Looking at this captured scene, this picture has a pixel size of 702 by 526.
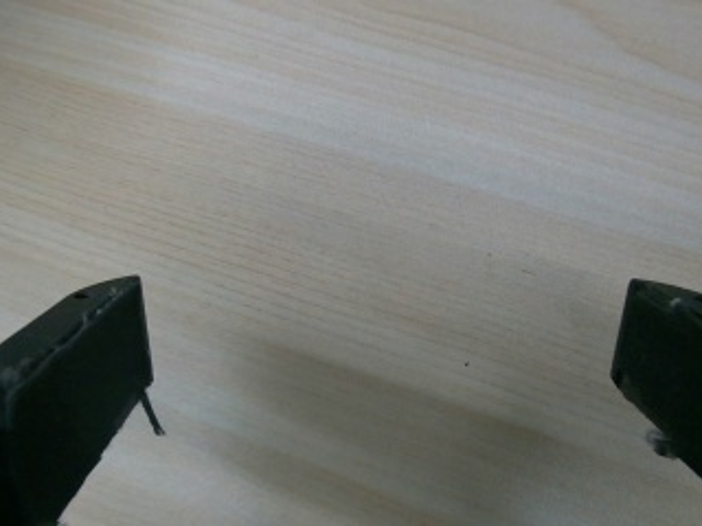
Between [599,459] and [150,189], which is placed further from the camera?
[150,189]

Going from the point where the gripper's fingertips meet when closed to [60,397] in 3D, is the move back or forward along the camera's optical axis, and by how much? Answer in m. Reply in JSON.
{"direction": "back", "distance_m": 0.050}

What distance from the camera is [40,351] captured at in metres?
0.061

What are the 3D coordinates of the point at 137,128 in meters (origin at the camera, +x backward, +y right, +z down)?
(-0.144, -0.066, -0.041)

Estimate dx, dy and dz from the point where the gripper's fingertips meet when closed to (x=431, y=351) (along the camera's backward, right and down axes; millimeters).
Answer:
(-12, 15, 17)

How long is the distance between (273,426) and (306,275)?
0.041 metres

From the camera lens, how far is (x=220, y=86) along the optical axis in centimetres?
14.6

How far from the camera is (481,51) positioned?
143 mm

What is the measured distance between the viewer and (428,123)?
0.455 ft

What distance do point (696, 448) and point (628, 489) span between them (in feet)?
0.174

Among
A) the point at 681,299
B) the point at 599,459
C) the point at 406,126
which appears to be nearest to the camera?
the point at 681,299

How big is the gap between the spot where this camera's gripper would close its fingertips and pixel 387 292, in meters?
0.017

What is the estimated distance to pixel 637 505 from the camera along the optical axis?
0.374 feet

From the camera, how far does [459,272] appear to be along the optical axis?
12.9 centimetres

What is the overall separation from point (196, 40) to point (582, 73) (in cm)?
11.8

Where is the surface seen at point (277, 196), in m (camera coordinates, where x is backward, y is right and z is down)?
(-0.137, -0.021, -0.019)

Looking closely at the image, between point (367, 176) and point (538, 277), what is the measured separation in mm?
54

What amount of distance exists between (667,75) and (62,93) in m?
0.183

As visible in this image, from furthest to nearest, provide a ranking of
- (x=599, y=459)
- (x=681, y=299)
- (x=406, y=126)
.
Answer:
1. (x=406, y=126)
2. (x=599, y=459)
3. (x=681, y=299)

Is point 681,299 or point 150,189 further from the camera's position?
point 150,189

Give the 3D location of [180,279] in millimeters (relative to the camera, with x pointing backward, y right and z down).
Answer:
(-133, -48, 5)

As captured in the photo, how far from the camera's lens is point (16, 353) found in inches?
2.36

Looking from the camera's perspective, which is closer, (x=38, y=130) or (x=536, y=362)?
(x=536, y=362)

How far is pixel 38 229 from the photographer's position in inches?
5.46

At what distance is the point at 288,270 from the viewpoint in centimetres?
13.2

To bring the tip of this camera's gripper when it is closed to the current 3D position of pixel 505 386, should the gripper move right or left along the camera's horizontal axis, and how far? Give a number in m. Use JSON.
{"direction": "right", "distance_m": 0.034}

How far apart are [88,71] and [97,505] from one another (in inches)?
5.09
